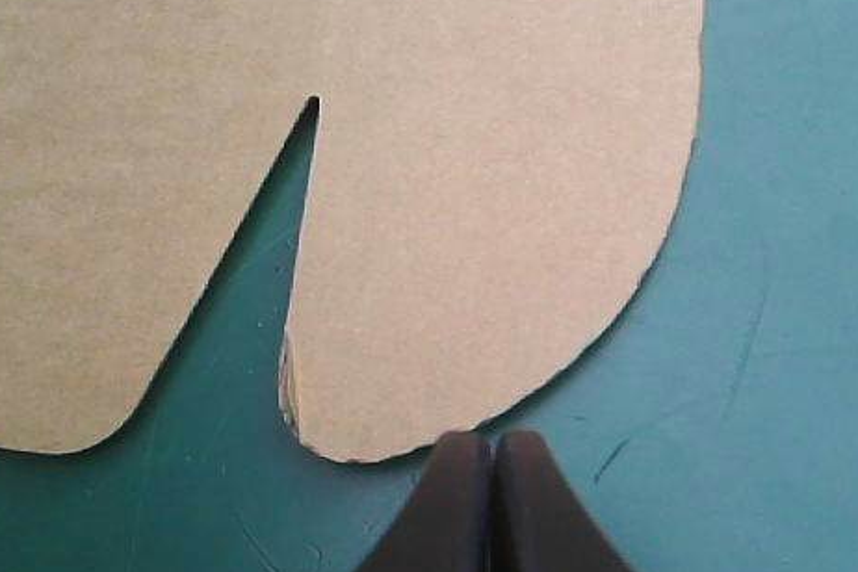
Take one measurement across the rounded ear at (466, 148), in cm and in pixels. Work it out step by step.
Real size ≈ 9.1 cm
Opposite edges: (320, 126), (682, 181)
Size in the image = sqrt((682 - 320)^2 + (181 - 126)^2) = 366 px
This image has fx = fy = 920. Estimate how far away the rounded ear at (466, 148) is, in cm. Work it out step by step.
Distance from the camera = focal length * real size / size in the image = 920 * 9.1 / 366 = 22.9 cm
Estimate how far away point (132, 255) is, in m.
0.23
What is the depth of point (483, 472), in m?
0.10
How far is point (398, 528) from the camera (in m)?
0.09
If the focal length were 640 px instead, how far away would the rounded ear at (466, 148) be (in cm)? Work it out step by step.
Distance from the camera = focal length * real size / size in the image = 640 * 9.1 / 366 = 15.9 cm
